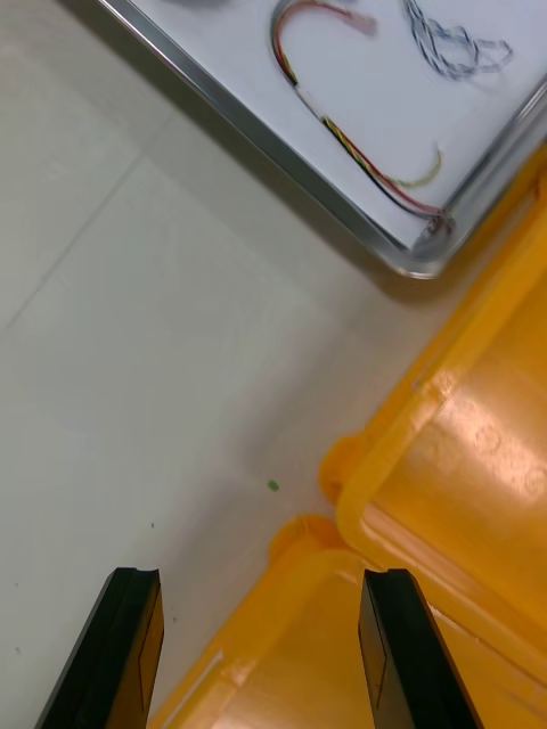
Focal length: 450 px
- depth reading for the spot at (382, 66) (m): 0.281
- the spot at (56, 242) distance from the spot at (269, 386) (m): 0.155
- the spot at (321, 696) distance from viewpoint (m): 0.314
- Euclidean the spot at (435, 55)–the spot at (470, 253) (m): 0.128
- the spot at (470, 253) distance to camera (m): 0.301
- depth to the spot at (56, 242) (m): 0.264
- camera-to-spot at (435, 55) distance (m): 0.285
